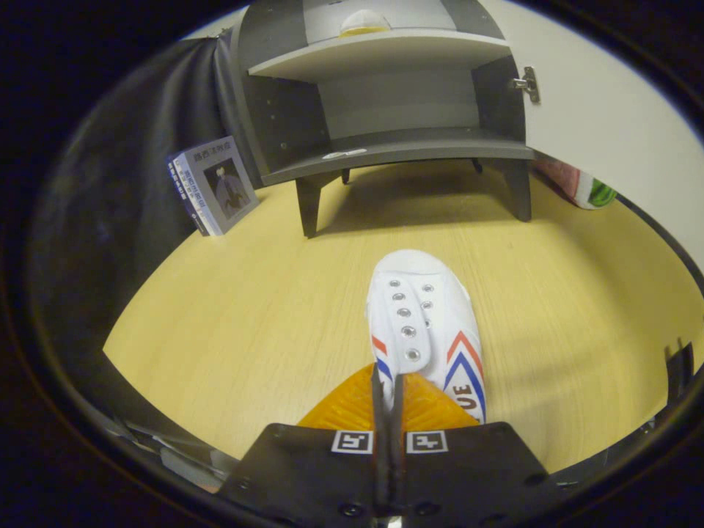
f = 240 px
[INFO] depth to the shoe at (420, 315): 15.8 centimeters
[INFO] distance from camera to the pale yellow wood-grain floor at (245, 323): 25.4 centimeters
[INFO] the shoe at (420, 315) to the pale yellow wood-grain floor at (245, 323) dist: 20.1 centimeters
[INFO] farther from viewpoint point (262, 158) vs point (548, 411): point (262, 158)
